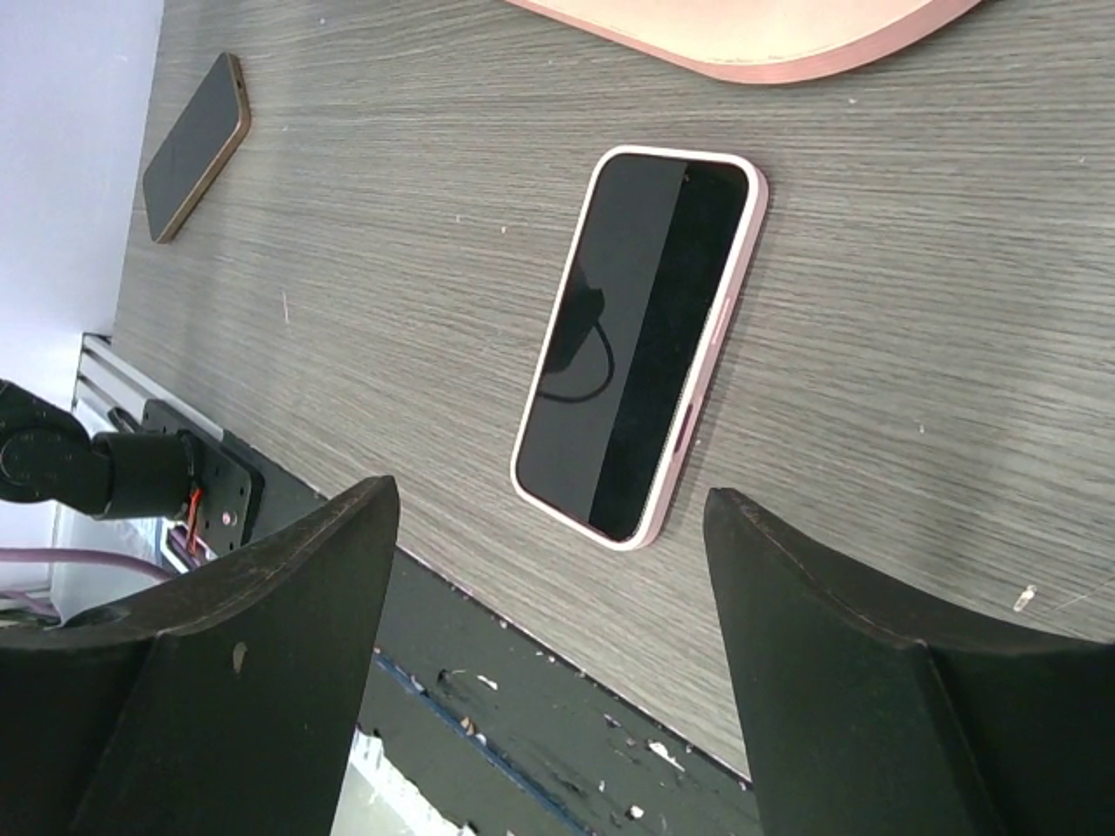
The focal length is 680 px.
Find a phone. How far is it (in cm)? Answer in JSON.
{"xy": [668, 227], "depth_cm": 25.1}
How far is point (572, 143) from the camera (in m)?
0.30
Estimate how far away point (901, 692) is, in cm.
6.3
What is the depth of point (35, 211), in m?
0.63
